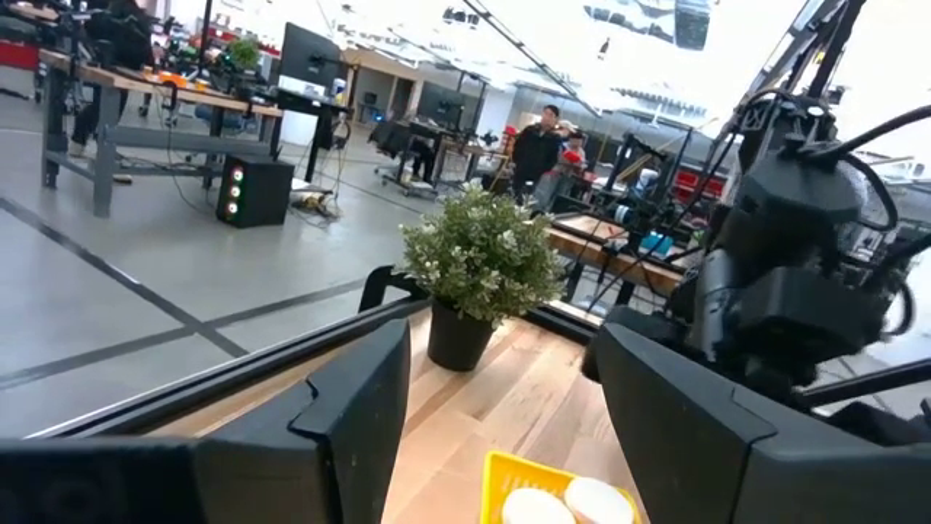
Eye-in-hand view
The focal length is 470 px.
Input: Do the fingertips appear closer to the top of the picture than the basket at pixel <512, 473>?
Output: Yes.
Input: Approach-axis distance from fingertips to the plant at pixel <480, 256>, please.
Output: 37.9 cm.
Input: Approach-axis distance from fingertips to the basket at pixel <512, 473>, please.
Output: 17.1 cm.
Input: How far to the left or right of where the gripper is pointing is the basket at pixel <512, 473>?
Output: Right 2.1 cm.
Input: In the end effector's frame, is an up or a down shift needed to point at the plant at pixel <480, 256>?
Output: Down.
